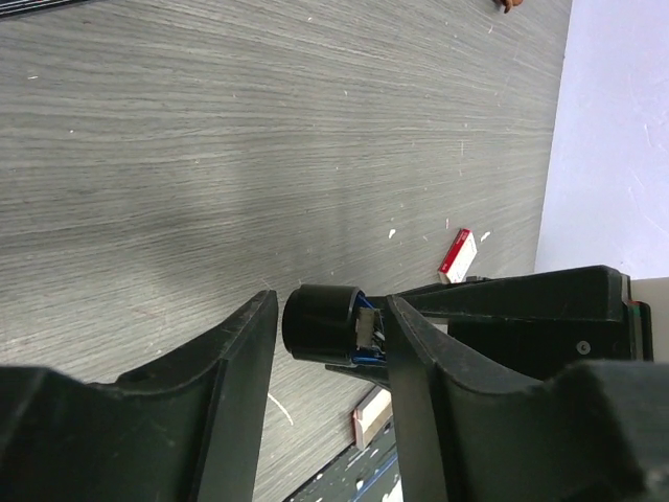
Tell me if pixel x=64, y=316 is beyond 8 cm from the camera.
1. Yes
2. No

1

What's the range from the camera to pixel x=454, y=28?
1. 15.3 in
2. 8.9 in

1

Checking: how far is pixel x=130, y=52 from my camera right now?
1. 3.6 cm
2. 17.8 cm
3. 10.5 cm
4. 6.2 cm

2

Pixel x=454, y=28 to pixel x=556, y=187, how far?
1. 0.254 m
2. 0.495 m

2

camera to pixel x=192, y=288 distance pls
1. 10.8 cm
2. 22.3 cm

2

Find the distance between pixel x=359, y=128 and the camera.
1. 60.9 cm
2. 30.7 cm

2

